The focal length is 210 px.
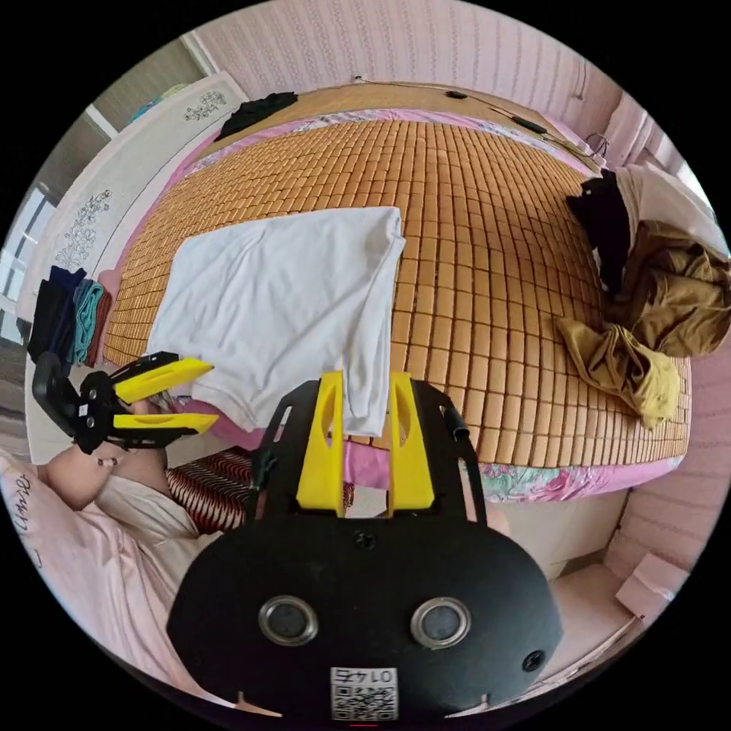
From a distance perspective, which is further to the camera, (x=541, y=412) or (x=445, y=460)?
(x=541, y=412)

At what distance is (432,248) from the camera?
285mm

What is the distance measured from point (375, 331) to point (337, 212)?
0.775 ft

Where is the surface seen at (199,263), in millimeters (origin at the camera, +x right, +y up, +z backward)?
(-372, 245, -353)

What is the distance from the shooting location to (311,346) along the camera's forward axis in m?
0.27

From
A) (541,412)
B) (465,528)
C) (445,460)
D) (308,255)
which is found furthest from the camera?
(308,255)

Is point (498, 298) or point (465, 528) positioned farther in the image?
point (498, 298)

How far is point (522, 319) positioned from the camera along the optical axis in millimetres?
253

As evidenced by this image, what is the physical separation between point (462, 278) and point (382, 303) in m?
0.13

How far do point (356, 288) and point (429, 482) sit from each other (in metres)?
0.26

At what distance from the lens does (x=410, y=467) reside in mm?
68

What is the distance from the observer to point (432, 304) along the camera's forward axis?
0.27 m

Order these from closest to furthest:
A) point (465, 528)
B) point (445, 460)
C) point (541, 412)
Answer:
point (465, 528) → point (445, 460) → point (541, 412)

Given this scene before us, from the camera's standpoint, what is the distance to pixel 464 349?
258 mm

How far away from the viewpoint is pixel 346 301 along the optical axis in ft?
0.88

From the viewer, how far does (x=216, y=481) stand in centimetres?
35.6

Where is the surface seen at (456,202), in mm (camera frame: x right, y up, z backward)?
(167, 313, -300)

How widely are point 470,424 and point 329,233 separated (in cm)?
35.5

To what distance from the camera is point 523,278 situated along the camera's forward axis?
0.26 m

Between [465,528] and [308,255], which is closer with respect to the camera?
[465,528]

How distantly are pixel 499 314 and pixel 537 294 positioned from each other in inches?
3.57

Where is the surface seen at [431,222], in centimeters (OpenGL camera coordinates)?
(10.9, 24.9, -29.5)

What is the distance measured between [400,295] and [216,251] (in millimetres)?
404
